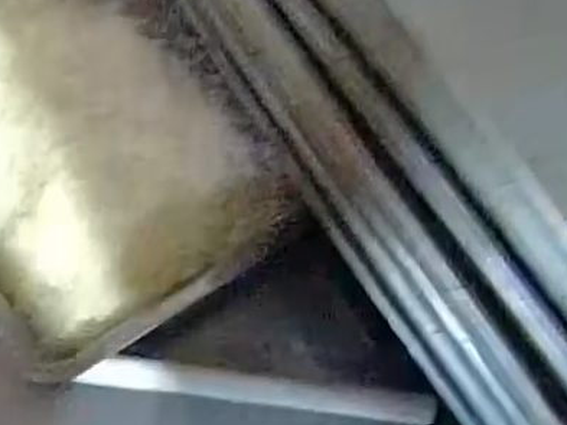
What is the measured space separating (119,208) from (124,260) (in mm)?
38

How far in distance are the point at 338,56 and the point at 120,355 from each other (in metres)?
0.29

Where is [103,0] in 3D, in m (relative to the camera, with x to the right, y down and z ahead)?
(-0.140, -0.163, 0.653)

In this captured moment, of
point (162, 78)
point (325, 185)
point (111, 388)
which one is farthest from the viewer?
point (162, 78)

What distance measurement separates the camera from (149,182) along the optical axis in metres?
0.60

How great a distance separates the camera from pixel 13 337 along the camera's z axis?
579 millimetres

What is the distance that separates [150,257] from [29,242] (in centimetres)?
9.0

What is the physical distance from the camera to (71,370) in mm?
575

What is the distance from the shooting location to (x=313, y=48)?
0.42 m

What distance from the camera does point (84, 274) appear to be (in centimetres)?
59.4

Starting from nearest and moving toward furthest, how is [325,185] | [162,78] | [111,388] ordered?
[325,185], [111,388], [162,78]

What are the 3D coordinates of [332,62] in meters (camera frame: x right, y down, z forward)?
(0.022, -0.070, 0.410)

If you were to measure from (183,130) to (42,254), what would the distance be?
137 millimetres

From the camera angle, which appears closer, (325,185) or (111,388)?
(325,185)

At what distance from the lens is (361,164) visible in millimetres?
433

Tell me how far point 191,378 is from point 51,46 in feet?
0.89

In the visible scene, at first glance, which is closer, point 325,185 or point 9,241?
point 325,185

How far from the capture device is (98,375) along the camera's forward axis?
0.57 meters

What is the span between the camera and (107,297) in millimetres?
594

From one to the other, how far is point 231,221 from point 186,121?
7.9cm

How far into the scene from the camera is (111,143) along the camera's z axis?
61.0 centimetres

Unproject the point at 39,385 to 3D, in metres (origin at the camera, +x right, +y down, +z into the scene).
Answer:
(-0.174, 0.123, 0.575)

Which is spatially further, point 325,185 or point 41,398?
point 41,398
